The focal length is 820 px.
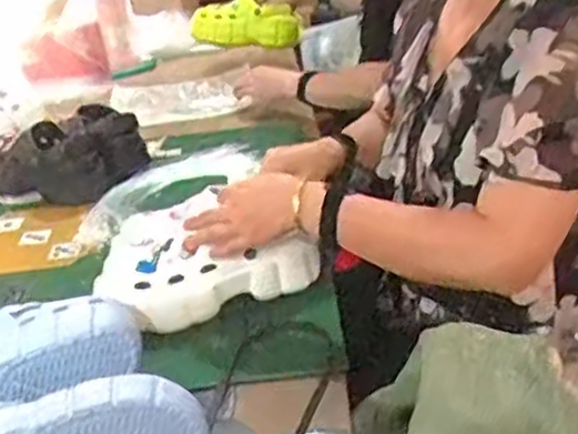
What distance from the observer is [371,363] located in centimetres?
117.3

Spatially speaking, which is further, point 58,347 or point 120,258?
point 120,258

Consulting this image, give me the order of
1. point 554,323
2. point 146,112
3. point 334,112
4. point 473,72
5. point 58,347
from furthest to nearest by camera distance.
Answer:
1. point 146,112
2. point 334,112
3. point 554,323
4. point 473,72
5. point 58,347

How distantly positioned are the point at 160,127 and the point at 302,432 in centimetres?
115.4

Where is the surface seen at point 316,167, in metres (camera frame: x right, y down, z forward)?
(0.036, -0.064, 1.063)

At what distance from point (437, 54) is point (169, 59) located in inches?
54.63

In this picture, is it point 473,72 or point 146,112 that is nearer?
point 473,72

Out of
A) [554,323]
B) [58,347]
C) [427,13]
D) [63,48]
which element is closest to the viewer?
[58,347]

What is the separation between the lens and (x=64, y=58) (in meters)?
2.24

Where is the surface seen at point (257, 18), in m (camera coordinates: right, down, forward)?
(-0.076, -0.490, 2.042)

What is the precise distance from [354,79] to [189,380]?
952 mm

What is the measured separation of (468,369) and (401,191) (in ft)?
1.40

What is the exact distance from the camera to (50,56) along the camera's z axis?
2235mm

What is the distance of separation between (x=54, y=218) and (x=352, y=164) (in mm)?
533

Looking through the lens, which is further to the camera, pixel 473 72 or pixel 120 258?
pixel 120 258

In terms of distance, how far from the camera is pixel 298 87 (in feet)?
5.68

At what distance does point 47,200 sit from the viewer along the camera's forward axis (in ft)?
4.65

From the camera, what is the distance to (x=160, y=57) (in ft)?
7.59

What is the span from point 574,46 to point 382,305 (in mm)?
444

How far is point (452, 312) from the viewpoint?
3.572 feet

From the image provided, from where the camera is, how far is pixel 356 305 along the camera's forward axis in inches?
45.20

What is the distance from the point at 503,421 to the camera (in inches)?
24.19

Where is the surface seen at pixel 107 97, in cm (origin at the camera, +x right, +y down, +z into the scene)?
(-44.9, -29.6, 204.6)
